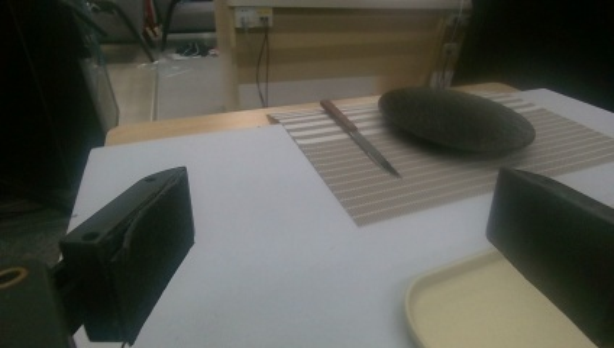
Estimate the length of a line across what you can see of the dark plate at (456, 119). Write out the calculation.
True size ≈ 20.4 cm
Edge pixels: (380, 101), (533, 139)
Size in the image = √((533 − 380)² + (139 − 101)²) = 158 px
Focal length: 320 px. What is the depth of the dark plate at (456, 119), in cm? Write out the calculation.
Distance from the camera = focal length × true size / size in the image = 320 × 20.4 / 158 = 41.3 cm
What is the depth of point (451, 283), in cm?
23.1
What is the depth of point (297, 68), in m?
1.666
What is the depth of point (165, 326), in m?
0.201
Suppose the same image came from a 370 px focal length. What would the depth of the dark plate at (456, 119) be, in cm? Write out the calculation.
Distance from the camera = focal length × true size / size in the image = 370 × 20.4 / 158 = 47.8 cm
